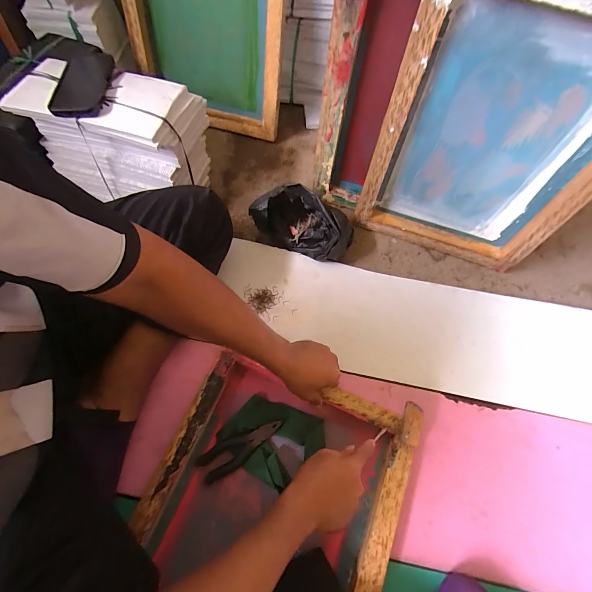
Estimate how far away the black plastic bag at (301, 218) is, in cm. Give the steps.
Opposite edges: (253, 201), (341, 258)
True size across the view ≈ 23.2 cm
Apparent size = √((341 − 253)² + (258 − 201)²) = 105 px
Focal length ≈ 320 px
Depth = focal length × true size ÷ apparent size = 320 × 23.2 ÷ 105 = 70.7 cm
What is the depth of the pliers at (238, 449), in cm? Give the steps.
Opposite edges: (201, 466), (280, 421)
True size across the view ≈ 15.6 cm
Apparent size = √((280 − 201)² + (466 − 421)²) = 91 px
Depth = focal length × true size ÷ apparent size = 320 × 15.6 ÷ 91 = 54.9 cm
